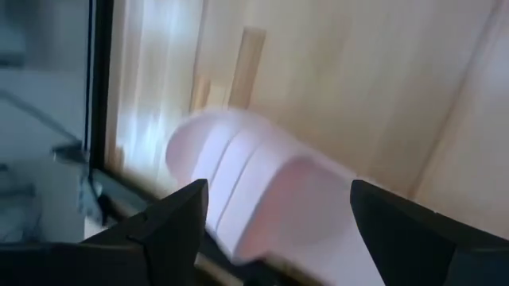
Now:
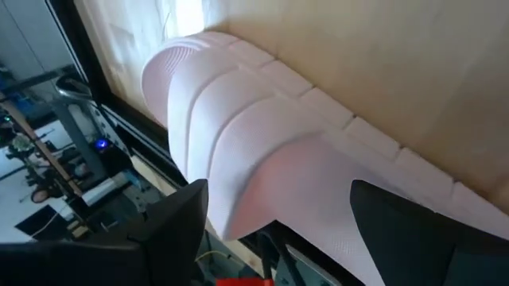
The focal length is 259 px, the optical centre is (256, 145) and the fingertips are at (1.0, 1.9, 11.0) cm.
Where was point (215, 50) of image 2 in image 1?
[243, 114]
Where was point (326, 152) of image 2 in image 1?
[316, 173]
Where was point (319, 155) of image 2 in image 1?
[311, 176]
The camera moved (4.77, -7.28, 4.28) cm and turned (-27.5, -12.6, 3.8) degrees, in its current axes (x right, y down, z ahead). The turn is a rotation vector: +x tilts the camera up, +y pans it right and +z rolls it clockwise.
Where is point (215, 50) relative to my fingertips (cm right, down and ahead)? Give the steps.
Match in image 1: (243, 114)
Lens distortion: small
Without the rotation = (243, 114) rotated by (27.5, 12.6, -3.8) degrees = (297, -35)
Disparity in y = -35 − 50 = -85 px
Pixels from centre = -35 − 145 = -180 px
Depth = (focal length × move down − pixels from centre × move ahead) ÷ disparity = (259 × (-7.28) − (-180) × 4.28) ÷ (-85) = (-1885.52 − (-770.4)) ÷ (-85) = -1115.12 ÷ (-85) = 13.1 cm
Right of the camera = (x − centre x) × depth ÷ focal length = (215 − 256) × 13.1 ÷ 259 = -2.1 cm
Down from the camera = (y − centre y) × depth ÷ focal length = (50 − 145) × 13.1 ÷ 259 = -4.8 cm
From the fingertips = (right, down, depth) − fingertips = (-2.1, -4.8, 13.1) − (1.0, 1.9, 11.0) = (-3.1, -6.7, 2.1) cm
If I closed now, would that point be between the fingertips? no
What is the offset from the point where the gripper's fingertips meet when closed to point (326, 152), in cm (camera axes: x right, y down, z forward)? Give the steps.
Match in image 1: (316, 173)
Lens distortion: small
Without the rotation = (316, 173) rotated by (27.5, 12.6, -3.8) degrees = (386, 33)
Disparity in y = 33 − 152 = -119 px
Pixels from centre = 33 − 145 = -112 px
Depth = (focal length × move down − pixels from centre × move ahead) ÷ disparity = (259 × (-7.28) − (-112) × 4.28) ÷ (-119) = (-1885.52 − (-479.36)) ÷ (-119) = -1406.16 ÷ (-119) = 11.8 cm
Right of the camera = (x − centre x) × depth ÷ focal length = (326 − 256) × 11.8 ÷ 259 = 3.2 cm
Down from the camera = (y − centre y) × depth ÷ focal length = (152 − 145) × 11.8 ÷ 259 = 0.3 cm
From the fingertips = (right, down, depth) − fingertips = (3.2, 0.3, 11.8) − (1.0, 1.9, 11.0) = (2.2, -1.6, 0.8) cm
If I closed now, would that point be between the fingertips? maybe
